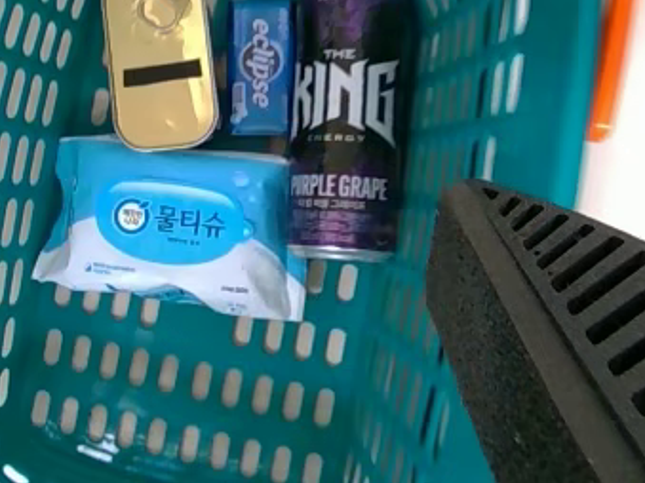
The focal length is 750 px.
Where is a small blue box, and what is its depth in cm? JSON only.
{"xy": [261, 23], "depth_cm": 41.9}
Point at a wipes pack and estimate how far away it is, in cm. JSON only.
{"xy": [177, 225], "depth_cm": 39.5}
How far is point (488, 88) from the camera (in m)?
0.30
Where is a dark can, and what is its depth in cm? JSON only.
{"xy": [358, 10], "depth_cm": 37.8}
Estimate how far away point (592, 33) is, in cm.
22.7
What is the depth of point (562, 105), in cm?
22.9
